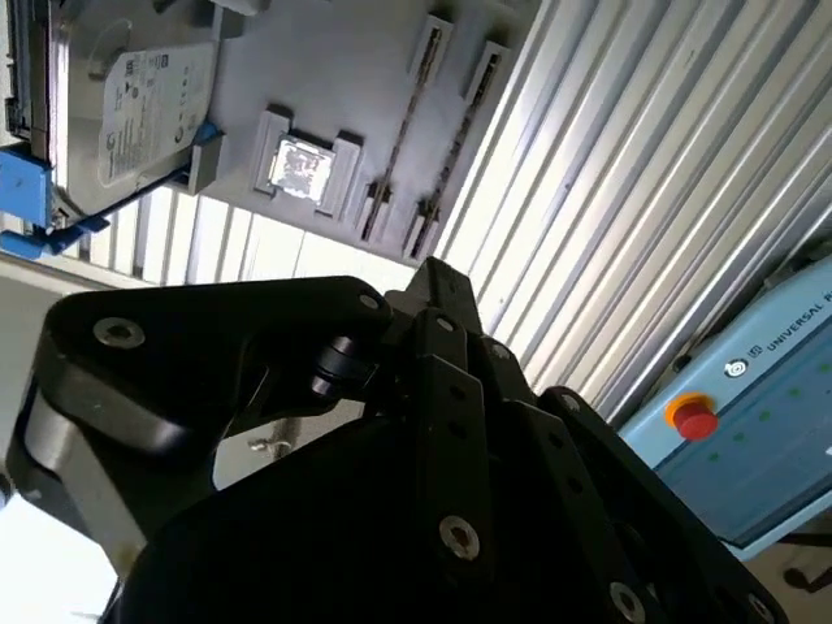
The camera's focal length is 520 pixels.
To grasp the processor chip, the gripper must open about 0.04 metres.
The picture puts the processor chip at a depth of 0.33 metres.
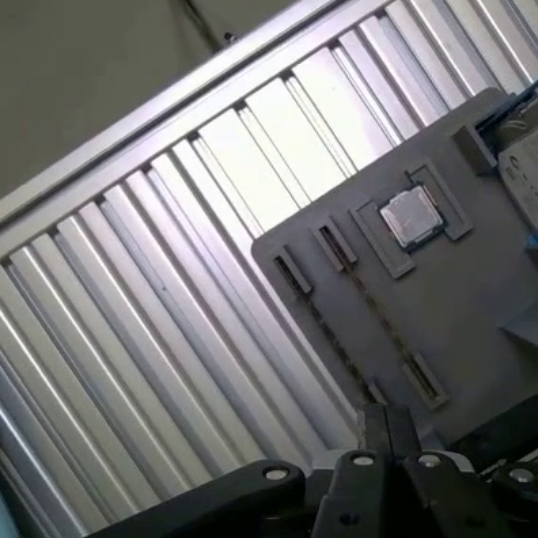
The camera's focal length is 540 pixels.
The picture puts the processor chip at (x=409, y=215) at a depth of 0.36 metres.
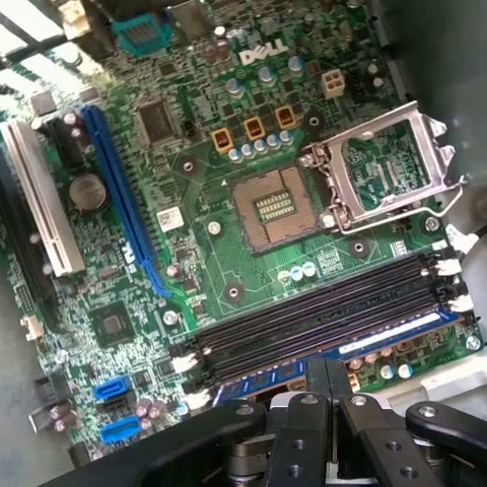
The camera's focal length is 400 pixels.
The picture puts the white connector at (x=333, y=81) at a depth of 0.21 metres.
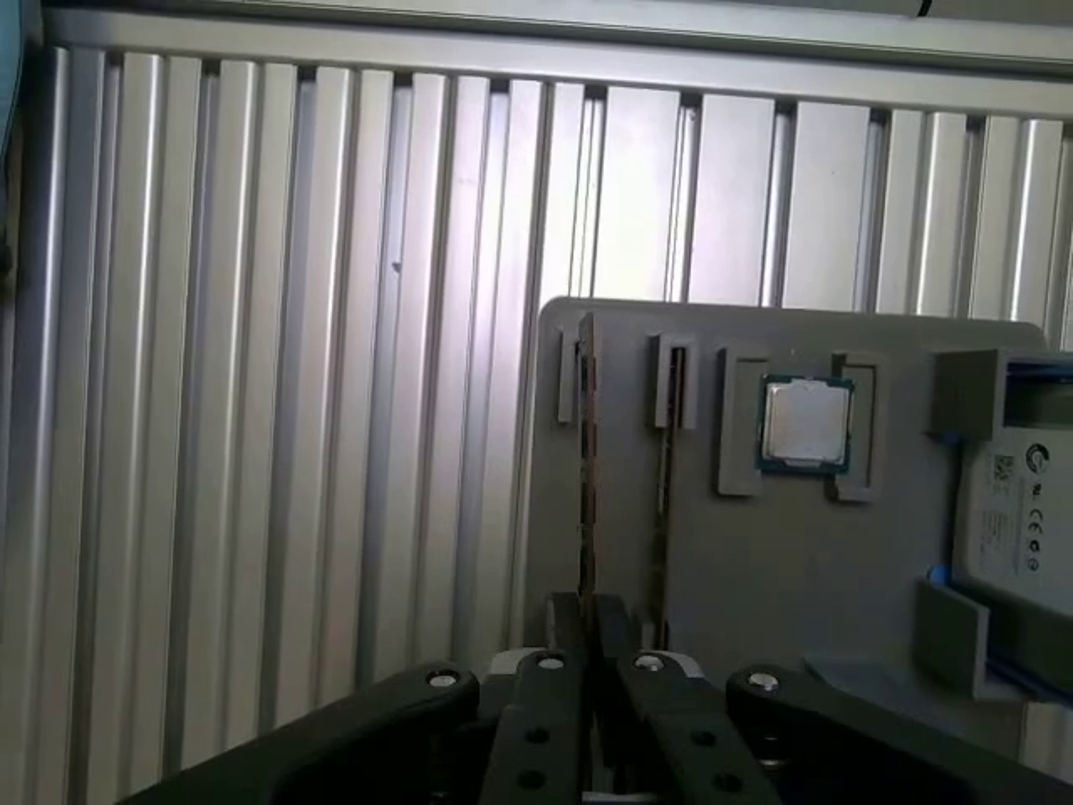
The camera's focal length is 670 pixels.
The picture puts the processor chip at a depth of 0.26 metres.
